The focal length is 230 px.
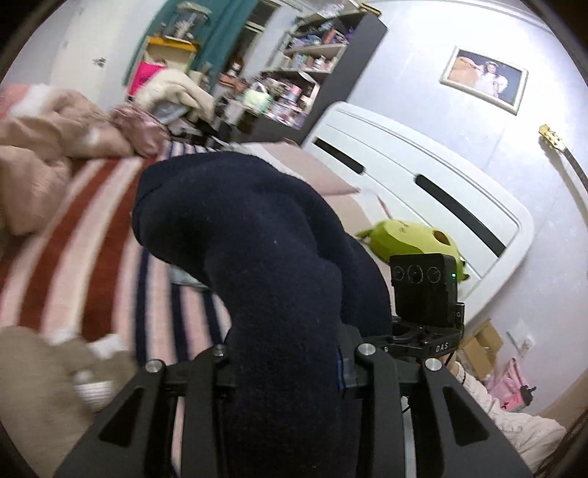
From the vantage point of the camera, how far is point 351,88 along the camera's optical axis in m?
1.348

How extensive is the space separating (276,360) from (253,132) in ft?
5.005

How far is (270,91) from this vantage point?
1.827m

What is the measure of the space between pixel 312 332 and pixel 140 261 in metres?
0.459

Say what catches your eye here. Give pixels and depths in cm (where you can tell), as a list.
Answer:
- thick navy fleece garment (257, 257)
- green plush toy (404, 239): 65.5 cm
- white headboard (441, 184): 80.3 cm
- striped blanket (74, 265)
- pink quilt (40, 147)

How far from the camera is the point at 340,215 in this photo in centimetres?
86.1

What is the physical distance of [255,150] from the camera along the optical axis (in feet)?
3.939

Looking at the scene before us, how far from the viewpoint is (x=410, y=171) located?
0.921 metres

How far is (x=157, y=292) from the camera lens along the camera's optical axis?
36.6 centimetres

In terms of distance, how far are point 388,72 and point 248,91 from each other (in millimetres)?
1185

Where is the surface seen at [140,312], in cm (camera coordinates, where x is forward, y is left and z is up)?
(31.5, 26.6, -11.0)

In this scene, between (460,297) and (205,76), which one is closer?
(460,297)

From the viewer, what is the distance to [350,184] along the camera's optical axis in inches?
46.43

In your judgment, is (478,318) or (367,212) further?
(367,212)

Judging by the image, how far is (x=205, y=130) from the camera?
62.47 inches

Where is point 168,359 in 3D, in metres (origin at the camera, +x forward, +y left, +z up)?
(0.282, 0.196, -0.171)

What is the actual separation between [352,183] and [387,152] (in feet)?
0.868

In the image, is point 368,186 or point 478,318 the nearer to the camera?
point 478,318
